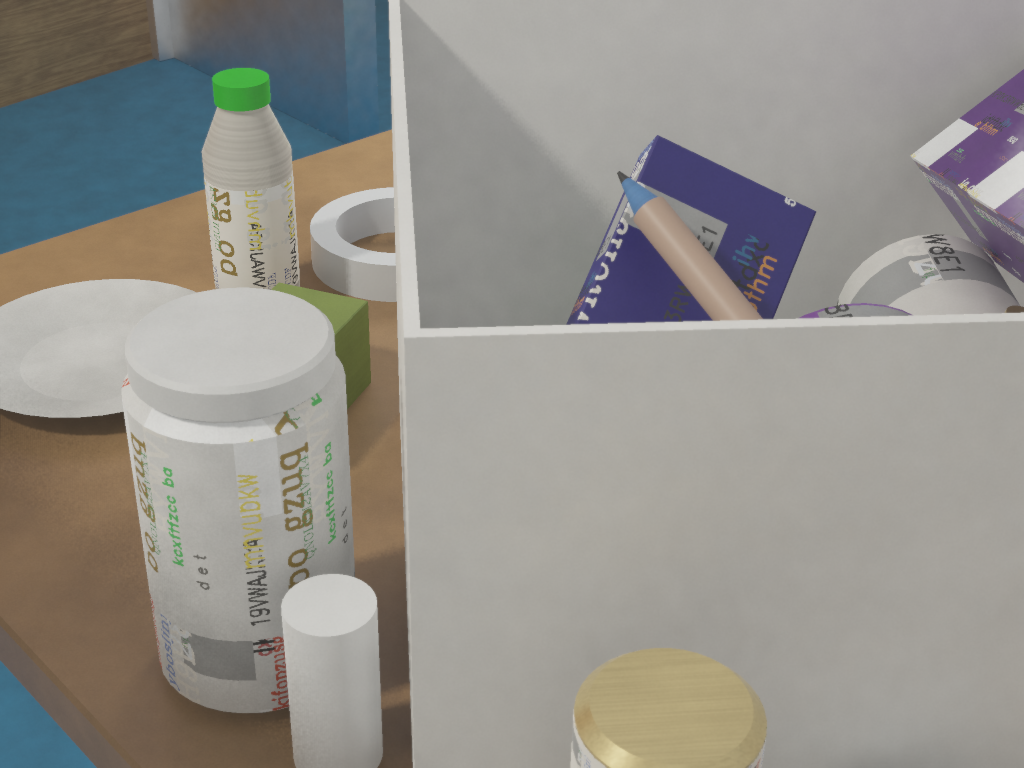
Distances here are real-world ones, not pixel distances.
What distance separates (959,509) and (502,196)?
1.046 ft

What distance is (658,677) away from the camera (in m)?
0.42

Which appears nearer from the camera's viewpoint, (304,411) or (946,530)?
(946,530)

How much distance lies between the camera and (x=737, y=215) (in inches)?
22.11

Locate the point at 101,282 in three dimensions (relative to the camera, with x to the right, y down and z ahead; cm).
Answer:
(-23.5, -5.8, 85.9)

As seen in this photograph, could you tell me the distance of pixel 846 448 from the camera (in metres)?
0.44

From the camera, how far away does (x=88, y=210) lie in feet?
9.18

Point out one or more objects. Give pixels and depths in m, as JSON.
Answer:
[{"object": "bottle", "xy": [249, 186], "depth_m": 0.809}, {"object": "plate", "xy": [73, 345], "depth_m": 0.819}]

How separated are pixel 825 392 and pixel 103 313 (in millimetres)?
525

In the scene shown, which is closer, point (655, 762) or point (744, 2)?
point (655, 762)

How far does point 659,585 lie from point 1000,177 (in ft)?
0.84

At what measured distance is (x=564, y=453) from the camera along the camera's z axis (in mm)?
432

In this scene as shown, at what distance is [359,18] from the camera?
2952 mm

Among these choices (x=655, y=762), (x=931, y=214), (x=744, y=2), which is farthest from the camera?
(x=931, y=214)

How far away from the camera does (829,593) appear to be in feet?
1.54

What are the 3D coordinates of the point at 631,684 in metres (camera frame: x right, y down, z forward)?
(0.033, 0.084, 0.418)

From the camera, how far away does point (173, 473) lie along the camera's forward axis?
52.7 centimetres

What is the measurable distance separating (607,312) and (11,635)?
290 millimetres
